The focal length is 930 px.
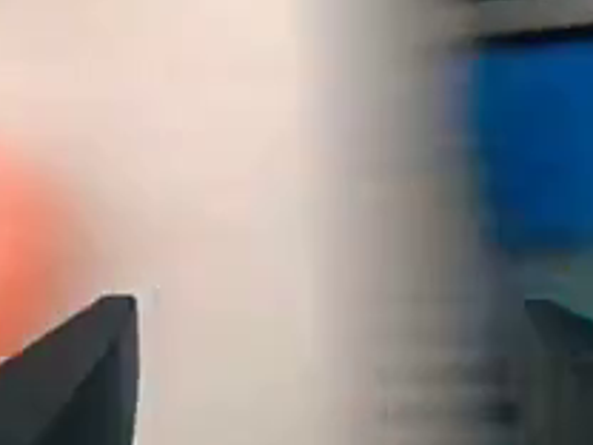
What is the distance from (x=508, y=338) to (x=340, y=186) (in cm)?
4.7

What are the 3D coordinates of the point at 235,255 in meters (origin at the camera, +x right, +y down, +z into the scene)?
(-0.014, 0.007, 0.203)

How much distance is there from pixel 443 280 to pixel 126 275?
0.069 meters

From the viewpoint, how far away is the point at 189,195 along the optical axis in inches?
8.16

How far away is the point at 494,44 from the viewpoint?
192 millimetres

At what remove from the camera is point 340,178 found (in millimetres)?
203

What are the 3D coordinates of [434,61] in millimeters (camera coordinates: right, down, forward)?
(30, -35, 204)

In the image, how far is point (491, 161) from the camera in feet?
0.623

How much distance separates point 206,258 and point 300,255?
0.068 feet

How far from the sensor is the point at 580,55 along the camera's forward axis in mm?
187

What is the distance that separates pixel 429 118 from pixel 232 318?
0.061 m

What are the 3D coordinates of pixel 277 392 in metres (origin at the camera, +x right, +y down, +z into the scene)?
(-0.004, 0.035, 0.196)

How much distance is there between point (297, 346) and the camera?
19.8 cm

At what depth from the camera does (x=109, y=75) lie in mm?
216

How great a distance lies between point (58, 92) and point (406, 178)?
0.085 meters

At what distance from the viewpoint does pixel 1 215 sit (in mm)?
214

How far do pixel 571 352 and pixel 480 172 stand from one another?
10.5cm

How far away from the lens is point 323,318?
198 mm
